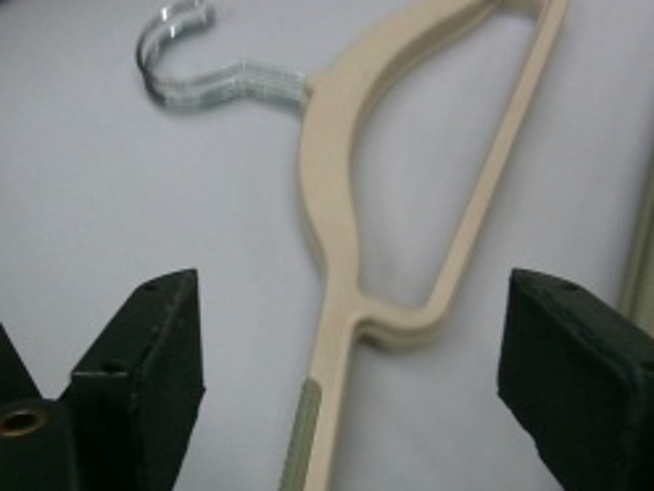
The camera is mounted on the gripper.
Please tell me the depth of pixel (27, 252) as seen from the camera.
20.6 centimeters
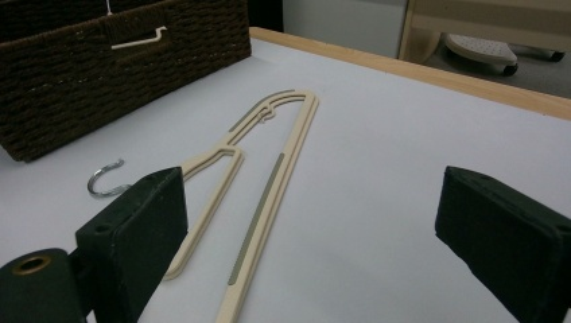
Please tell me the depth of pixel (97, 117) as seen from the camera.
37.8 centimeters
